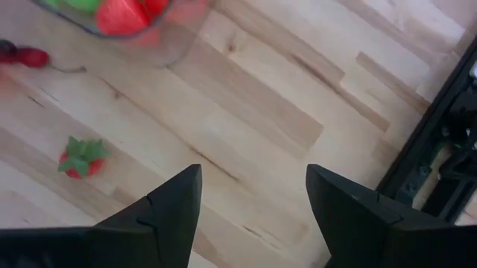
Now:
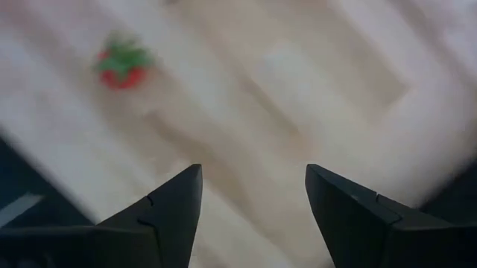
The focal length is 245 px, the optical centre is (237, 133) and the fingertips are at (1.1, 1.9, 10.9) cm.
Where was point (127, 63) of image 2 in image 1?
[87, 159]
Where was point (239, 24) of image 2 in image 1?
[178, 105]
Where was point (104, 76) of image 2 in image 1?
[69, 172]
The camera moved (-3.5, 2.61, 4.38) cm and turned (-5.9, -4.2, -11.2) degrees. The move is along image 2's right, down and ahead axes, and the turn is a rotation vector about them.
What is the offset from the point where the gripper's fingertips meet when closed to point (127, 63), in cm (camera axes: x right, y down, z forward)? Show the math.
Same point in image 1: (87, 159)
Lens distortion: small
Corrected for the turn = (87, 159) rotated by (5.9, 4.2, 11.2) degrees = (111, 107)
Shift in y = 107 − 63 = 44 px
Pixels from centre = 107 − 133 = -26 px
Depth = (focal length × move down − pixels from centre × move ahead) ÷ shift = (245 × 2.61 − (-26) × 4.38) ÷ 44 = (639.45 − (-113.88)) ÷ 44 = 753.33 ÷ 44 = 17.1 cm
Right of the camera ≈ -7.8 cm
Down from the camera ≈ -5.0 cm
From the fingertips = (right, down, depth) − fingertips = (-7.8, -5.0, 17.1) − (1.1, 1.9, 10.9) = (-8.9, -6.9, 6.2) cm
If I closed now, would that point be between the fingertips? no
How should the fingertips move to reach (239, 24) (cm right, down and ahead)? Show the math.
Same point in image 1: (178, 105)
Lens distortion: small
Corrected for the turn = (178, 105) rotated by (5.9, 4.2, 11.2) degrees = (205, 70)
Shift in y = 70 − 24 = 46 px
Pixels from centre = 70 − 133 = -63 px
Depth = (focal length × move down − pixels from centre × move ahead) ÷ shift = (245 × 2.61 − (-63) × 4.38) ÷ 46 = (639.45 − (-275.94)) ÷ 46 = 915.39 ÷ 46 = 19.9 cm
Right of the camera ≈ 0.2 cm
Down from the camera ≈ -9.0 cm
From the fingertips = (right, down, depth) − fingertips = (0.2, -9.0, 19.9) − (1.1, 1.9, 10.9) = (-0.9, -10.9, 9.0) cm
If I closed now, would that point be between the fingertips? no
